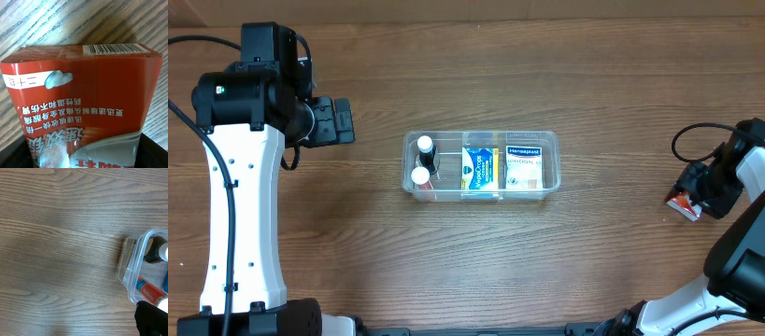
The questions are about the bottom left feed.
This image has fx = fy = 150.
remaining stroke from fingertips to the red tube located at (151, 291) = 121 millimeters
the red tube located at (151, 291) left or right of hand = Right
